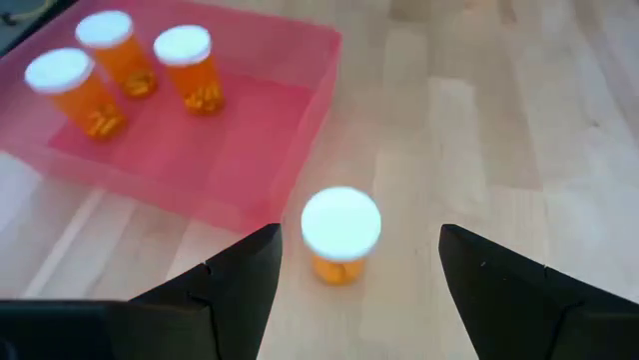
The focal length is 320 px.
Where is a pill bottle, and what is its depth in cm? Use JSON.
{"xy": [61, 76], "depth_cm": 24.9}
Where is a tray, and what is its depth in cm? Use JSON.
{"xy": [212, 168], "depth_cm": 28.6}
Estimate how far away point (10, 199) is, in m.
0.27
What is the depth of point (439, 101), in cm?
33.2
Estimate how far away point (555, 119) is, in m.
0.32
